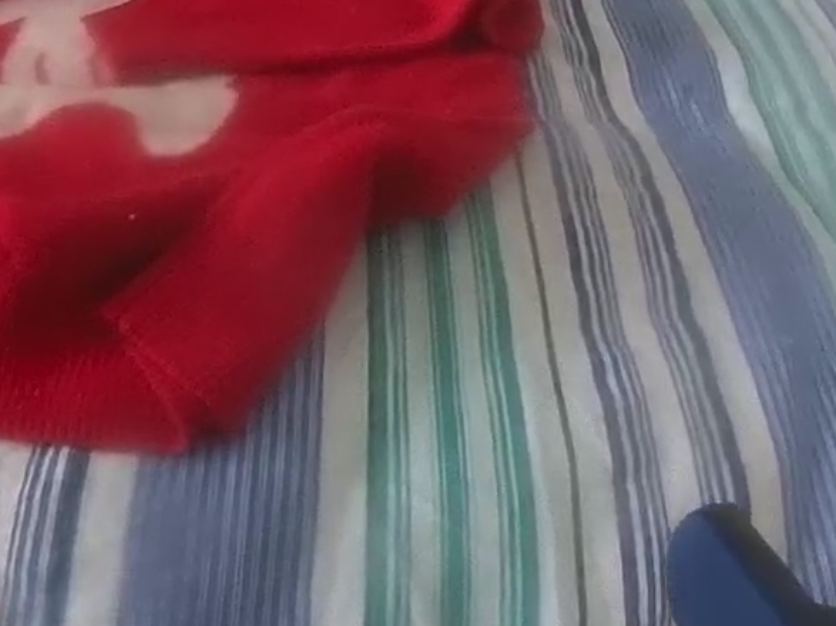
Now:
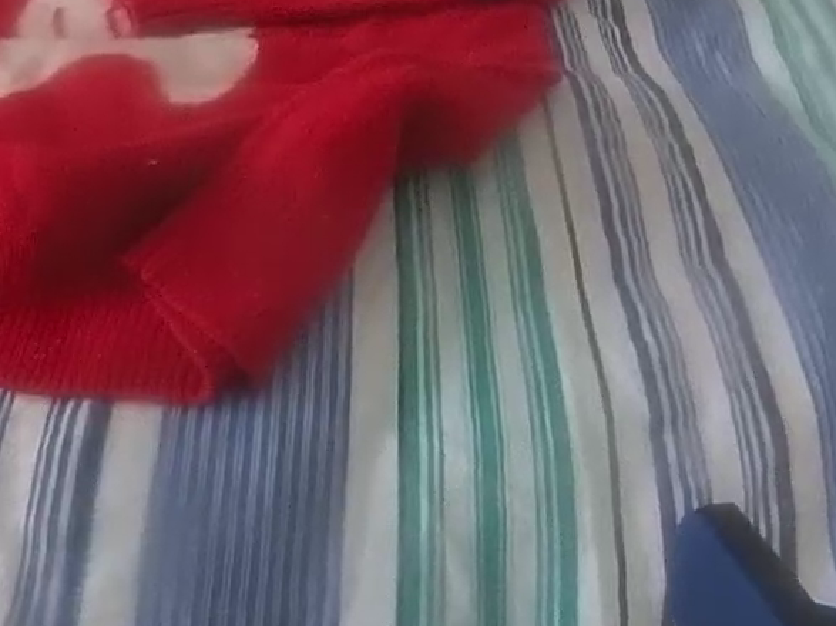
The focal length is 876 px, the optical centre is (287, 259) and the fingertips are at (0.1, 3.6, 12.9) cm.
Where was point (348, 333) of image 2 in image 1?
[319, 384]
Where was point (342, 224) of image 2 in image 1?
[315, 277]
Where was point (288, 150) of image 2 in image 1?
[263, 203]
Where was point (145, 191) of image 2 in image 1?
[124, 243]
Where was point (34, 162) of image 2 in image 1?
[16, 212]
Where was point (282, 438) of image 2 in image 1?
[254, 487]
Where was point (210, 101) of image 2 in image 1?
[188, 152]
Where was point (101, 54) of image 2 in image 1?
[82, 102]
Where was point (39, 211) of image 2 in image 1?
[19, 261]
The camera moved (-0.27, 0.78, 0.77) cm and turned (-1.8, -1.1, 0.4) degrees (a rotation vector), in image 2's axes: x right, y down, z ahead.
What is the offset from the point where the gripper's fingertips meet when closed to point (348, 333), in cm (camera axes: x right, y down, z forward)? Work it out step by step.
Match in image 1: (319, 384)
Lens distortion: small
Corrected for the turn = (319, 384) rotated by (1.8, 1.1, -0.4) degrees = (336, 356)
Shift in y = 356 - 333 = 23 px
Pixels from centre = 356 - 259 = 97 px
Depth = (focal length · move down - pixels from centre · move ahead) / shift = (876 · 0.78 - 97 · 0.77) / 23 = (683.28 - 74.69) / 23 = 608.59 / 23 = 26.5 cm
Right of the camera = (x - centre x) · depth / focal length = (348 - 287) · 26.5 / 876 = 1.8 cm
Down from the camera = (y - centre y) · depth / focal length = (333 - 259) · 26.5 / 876 = 2.2 cm
From the fingertips = (right, down, depth) - fingertips = (1.8, 2.2, 26.5) - (0.1, 3.6, 12.9) = (1.7, -1.4, 13.6) cm
Would closing now pinch that exact spot? no
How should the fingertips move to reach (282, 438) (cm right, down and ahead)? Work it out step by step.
Match in image 1: (254, 487)
Lens distortion: too large to triangulate
Depth by eye ≈ 23.3 cm
Right of the camera = (x - centre x) · depth / focal length = (282 - 287) · 23.3 / 876 = -0.1 cm
Down from the camera = (y - centre y) · depth / focal length = (438 - 259) · 23.3 / 876 = 4.8 cm
From the fingertips = (right, down, depth) - fingertips = (-0.1, 4.8, 23.3) - (0.1, 3.6, 12.9) = (-0.2, 1.2, 10.4) cm
Would closing now pinch that exact spot? no
